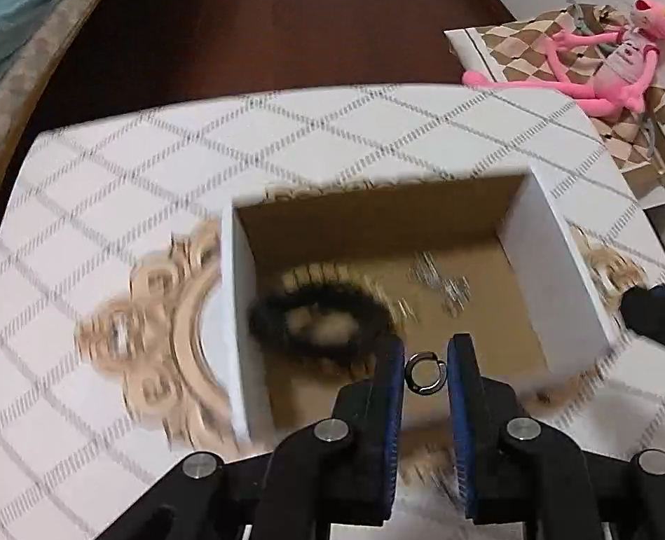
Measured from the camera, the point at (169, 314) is 27cm away.
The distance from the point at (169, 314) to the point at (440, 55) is 112cm.
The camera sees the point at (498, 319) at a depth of 26cm.
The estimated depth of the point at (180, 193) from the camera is 31cm.
